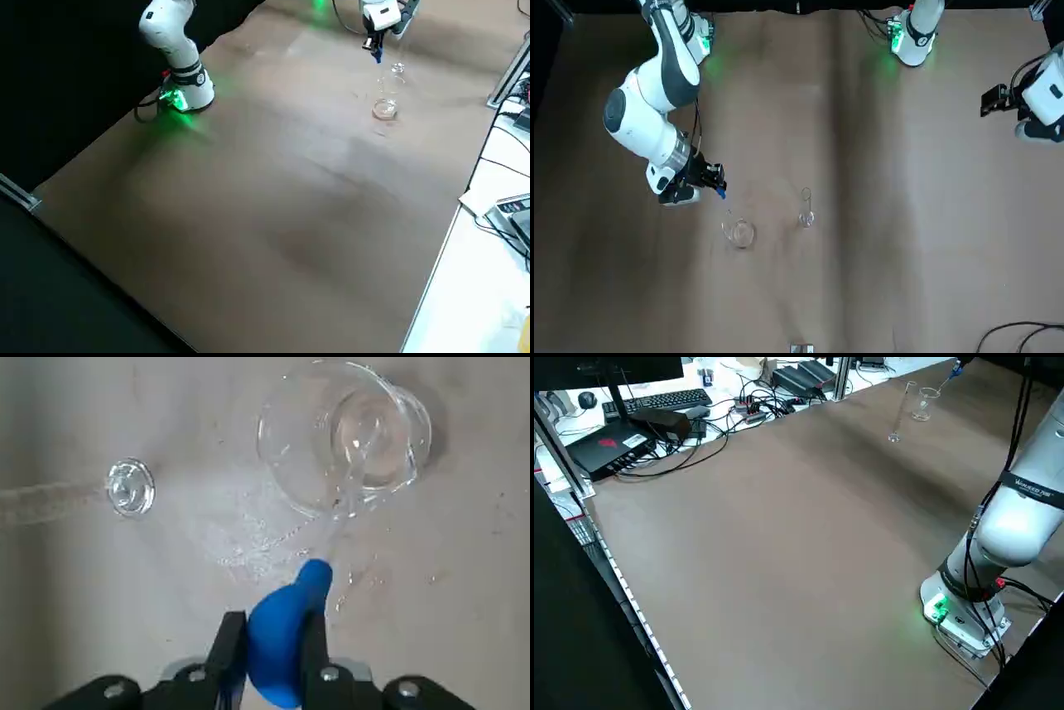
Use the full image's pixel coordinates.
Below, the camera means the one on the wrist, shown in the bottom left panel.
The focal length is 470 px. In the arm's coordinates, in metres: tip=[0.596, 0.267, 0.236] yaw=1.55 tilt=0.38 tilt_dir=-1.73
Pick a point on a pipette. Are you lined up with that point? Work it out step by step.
Pipette: at (279, 643)
Spot straight below the gripper: (276, 635)
Gap right in the picture ≈ 0.008 m
Gap up in the picture ≈ 0.004 m
Picture right, in the arm's axes = (cos(yaw), sin(yaw)) = (cos(1.55), sin(1.55)) = (0.021, 1.000)
Picture up, in the arm's axes = (-sin(yaw), cos(yaw)) = (-1.000, 0.021)
Move = gap right × picture right + gap up × picture up = 0.008 × (0.021, 1.000) + 0.004 × (-1.000, 0.021) = (-0.004, 0.008) m
Goal = tip + move = (0.596, 0.267) + (-0.004, 0.008) = (0.592, 0.275) m
Length of the move = √((-0.004)² + 0.008²) = 0.009 m
Lined up (within 0.02 m)? 0.009 < 0.02, so yes
